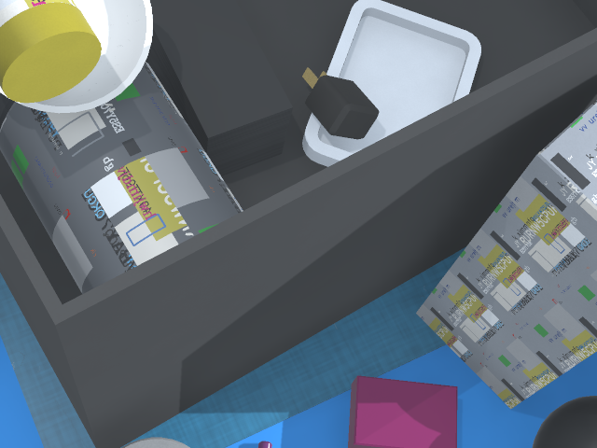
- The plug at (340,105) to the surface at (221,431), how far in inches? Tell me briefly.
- Best guess: 7.3 inches.
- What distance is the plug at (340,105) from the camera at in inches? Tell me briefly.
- 20.6 inches from the camera.
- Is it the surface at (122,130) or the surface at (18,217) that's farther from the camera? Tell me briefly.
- The surface at (18,217) is deeper.
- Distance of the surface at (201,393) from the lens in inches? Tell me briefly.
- Around 18.7 inches.
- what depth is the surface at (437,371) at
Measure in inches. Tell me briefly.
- Depth: 20.3 inches.
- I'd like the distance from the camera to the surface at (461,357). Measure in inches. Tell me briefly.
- Around 20.3 inches.
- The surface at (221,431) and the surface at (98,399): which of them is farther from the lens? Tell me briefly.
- The surface at (221,431).
